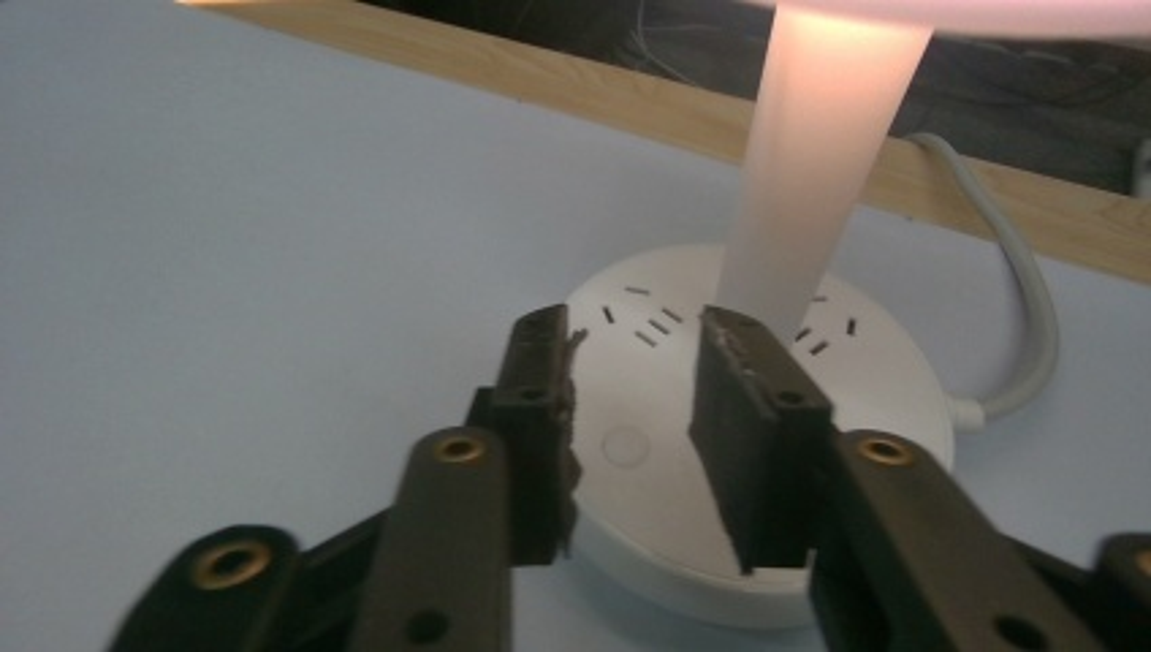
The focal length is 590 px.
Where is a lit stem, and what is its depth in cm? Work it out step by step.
Pixel: (815, 177)
Edge pixels: (749, 137), (860, 187)
Apparent span = sqrt((860 - 749)**2 + (187 - 137)**2) = 122 px
Actual span ~ 2.2 cm
Distance = focal length * actual span / apparent span = 590 * 2.2 / 122 = 10.6 cm
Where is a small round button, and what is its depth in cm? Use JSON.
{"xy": [625, 444], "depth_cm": 15.5}
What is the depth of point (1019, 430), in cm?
18.9
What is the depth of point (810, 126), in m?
0.10
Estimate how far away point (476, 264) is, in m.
0.24
